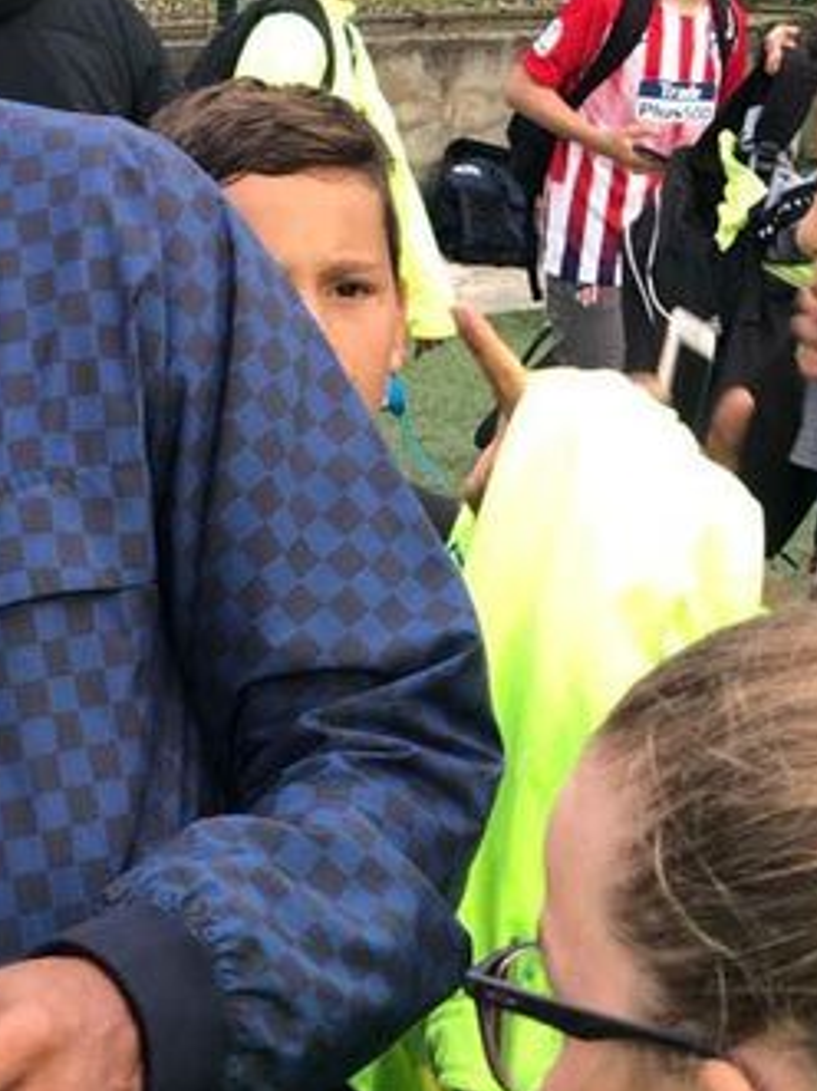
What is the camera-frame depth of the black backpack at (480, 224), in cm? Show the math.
Edges: (455, 139), (532, 293)
Actual span across the line of sight ≈ 43.9 cm
Apparent span = √((532 - 455)² + (293 - 139)²) = 172 px
Focal length ≈ 3050 px
Distance from the camera = focal length × actual span / apparent span = 3050 × 43.9 / 172 = 778.5 cm
